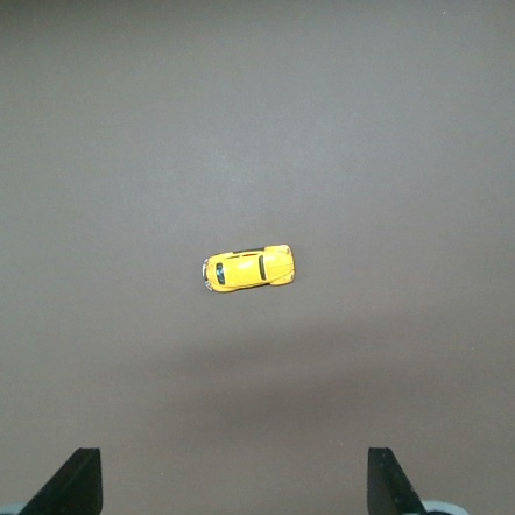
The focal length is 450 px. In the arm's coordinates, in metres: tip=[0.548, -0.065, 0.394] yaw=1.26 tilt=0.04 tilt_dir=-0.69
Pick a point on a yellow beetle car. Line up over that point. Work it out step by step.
Yellow beetle car: at (233, 270)
Where the gripper would land: (261, 293)
Error right in the picture: about -0.032 m
Error up in the picture: about 0.031 m
Picture right, in the arm's axes = (cos(yaw), sin(yaw)) = (cos(1.26), sin(1.26)) = (0.306, 0.952)
Picture up, in the arm's axes = (-sin(yaw), cos(yaw)) = (-0.952, 0.306)
Move = error right * picture right + error up * picture up = -0.032 * (0.306, 0.952) + 0.031 * (-0.952, 0.306) = (-0.039, -0.021) m
New position = tip + move = (0.548, -0.065) + (-0.039, -0.021) = (0.509, -0.086) m
Length of the move = sqrt((-0.039)^2 + (-0.021)^2) = 0.044 m
Lined up already (within 0.02 m)? 0.044 >= 0.02, so no
